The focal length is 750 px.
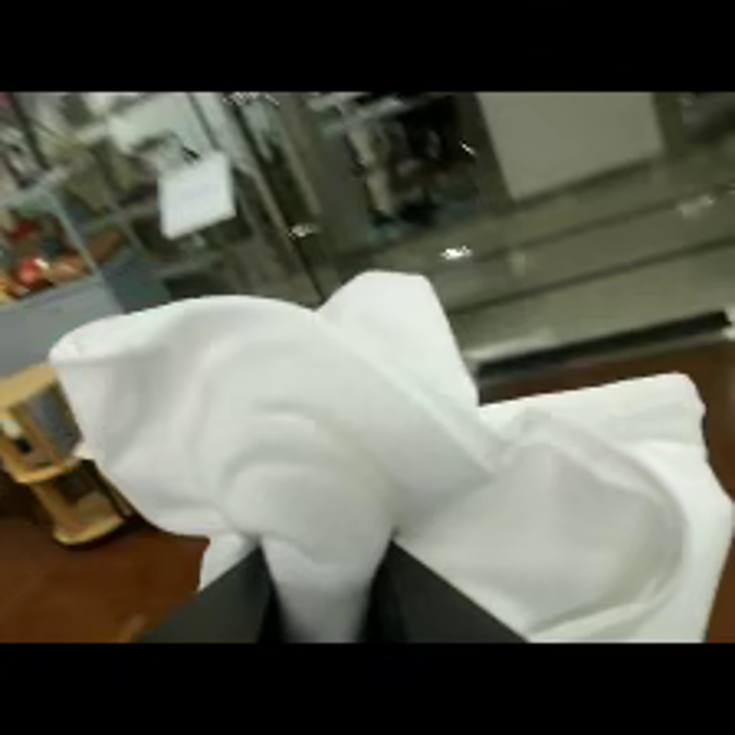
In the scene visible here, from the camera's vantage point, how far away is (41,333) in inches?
117.63

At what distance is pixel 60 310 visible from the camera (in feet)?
9.797
